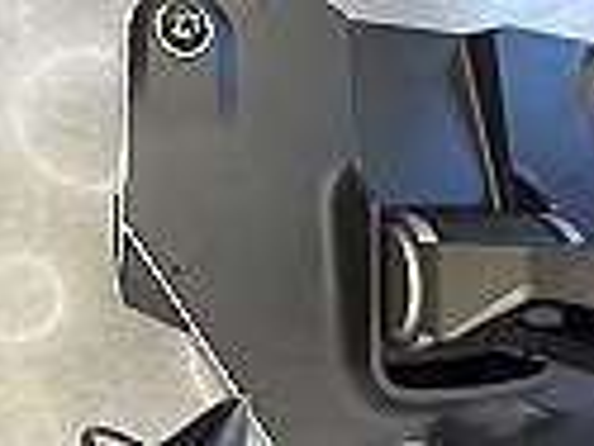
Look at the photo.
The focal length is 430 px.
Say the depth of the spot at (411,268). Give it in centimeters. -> 35.5 cm
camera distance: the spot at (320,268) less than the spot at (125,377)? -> Yes
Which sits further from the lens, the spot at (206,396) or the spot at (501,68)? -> The spot at (206,396)
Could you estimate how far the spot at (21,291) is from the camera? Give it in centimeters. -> 66.1 cm
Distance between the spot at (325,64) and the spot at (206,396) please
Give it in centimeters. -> 53.8 cm
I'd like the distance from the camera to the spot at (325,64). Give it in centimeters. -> 45.0 cm
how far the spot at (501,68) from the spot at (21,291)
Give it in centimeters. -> 73.6 cm
